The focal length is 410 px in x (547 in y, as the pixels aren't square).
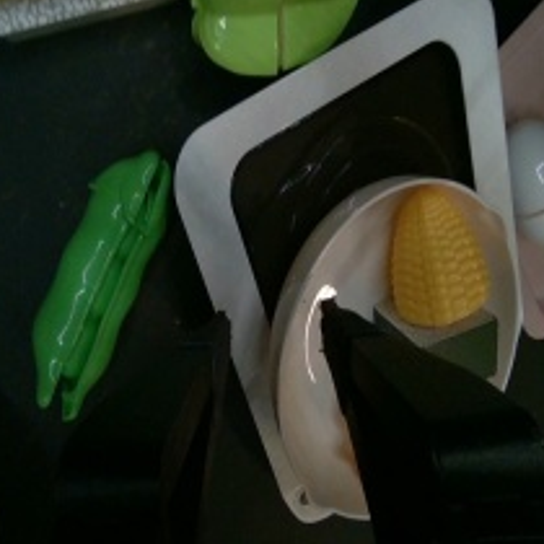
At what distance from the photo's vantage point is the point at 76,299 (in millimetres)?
150

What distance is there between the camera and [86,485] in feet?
0.23

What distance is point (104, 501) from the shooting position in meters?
0.07

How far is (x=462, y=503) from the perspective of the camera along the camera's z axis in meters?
0.07

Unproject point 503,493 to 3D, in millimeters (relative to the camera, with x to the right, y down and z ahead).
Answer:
(41, 30, 74)

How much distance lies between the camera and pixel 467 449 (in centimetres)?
7.4

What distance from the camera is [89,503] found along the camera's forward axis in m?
0.07

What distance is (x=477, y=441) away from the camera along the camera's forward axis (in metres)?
0.07

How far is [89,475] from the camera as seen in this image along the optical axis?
0.07m

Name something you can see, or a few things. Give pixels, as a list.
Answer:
- green pea pod (91, 278)
- pan (319, 363)
- stove (239, 167)
